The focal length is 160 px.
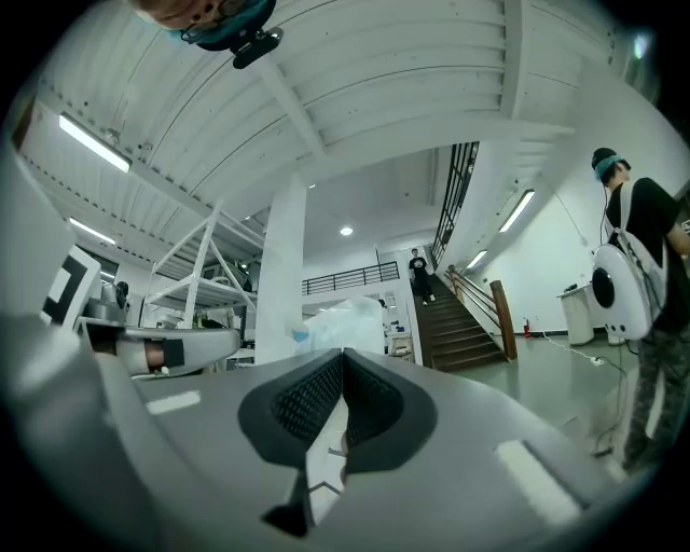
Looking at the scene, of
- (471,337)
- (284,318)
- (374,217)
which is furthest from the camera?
(374,217)

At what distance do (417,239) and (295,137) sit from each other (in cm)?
680.7

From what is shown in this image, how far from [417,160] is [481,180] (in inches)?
132.57

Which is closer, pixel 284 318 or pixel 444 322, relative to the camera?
pixel 284 318

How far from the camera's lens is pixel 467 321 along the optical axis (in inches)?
111.83

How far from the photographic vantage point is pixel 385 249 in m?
7.41

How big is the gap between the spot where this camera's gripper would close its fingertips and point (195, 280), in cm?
101.3

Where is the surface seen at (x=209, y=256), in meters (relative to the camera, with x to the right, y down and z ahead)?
(-1.343, -0.140, 1.342)

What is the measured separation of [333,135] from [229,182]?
144.1 cm

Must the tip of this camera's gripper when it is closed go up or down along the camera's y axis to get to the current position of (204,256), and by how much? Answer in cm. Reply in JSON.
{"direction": "up", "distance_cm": 13.6}

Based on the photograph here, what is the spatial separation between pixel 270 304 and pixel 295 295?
0.730 ft

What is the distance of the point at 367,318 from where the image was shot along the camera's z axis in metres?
0.13

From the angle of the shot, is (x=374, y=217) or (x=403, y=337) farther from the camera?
(x=374, y=217)

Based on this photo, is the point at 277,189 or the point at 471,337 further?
the point at 471,337

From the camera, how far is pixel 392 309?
19.388ft

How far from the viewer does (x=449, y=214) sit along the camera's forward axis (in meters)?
3.84

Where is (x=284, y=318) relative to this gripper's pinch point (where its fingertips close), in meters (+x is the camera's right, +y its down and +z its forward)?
(-0.408, 0.277, 0.940)

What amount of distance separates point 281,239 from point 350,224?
622.7 centimetres

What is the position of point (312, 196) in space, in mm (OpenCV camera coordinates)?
(-1195, -2672, 5566)

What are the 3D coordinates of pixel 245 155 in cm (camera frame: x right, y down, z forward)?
(-110.8, -127.3, 142.1)

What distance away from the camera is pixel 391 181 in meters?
5.18

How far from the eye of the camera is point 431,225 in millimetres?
6928

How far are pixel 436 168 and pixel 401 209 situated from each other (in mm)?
2182

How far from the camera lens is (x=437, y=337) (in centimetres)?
280.0

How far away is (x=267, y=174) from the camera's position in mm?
1705

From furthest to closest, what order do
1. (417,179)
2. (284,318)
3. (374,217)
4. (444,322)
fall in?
1. (374,217)
2. (417,179)
3. (444,322)
4. (284,318)

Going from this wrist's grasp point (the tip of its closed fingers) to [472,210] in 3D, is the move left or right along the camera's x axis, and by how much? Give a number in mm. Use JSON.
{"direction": "right", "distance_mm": 2362}
